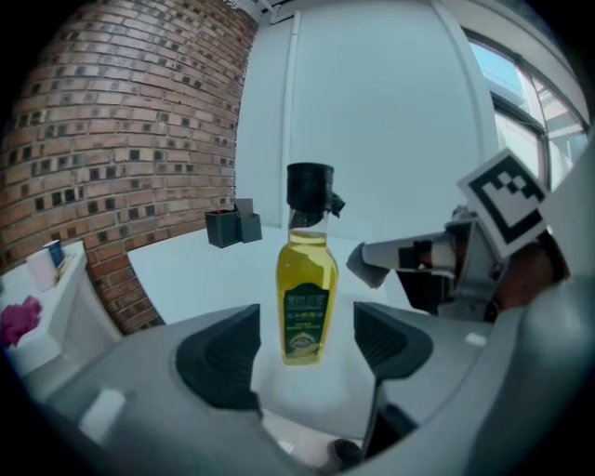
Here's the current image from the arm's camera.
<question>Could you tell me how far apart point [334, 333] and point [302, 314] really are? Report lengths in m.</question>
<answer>approx 0.120 m</answer>
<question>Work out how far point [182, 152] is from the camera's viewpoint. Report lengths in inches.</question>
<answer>That's 18.6 in.</answer>
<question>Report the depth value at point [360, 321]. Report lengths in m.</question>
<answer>It's roughly 0.078 m from the lens.</answer>
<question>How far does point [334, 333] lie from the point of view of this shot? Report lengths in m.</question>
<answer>The camera is 0.176 m from point [334, 333].</answer>
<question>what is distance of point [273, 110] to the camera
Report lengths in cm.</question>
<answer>Approximately 57.6 cm.</answer>
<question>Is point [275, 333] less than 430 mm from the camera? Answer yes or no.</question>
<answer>Yes.</answer>
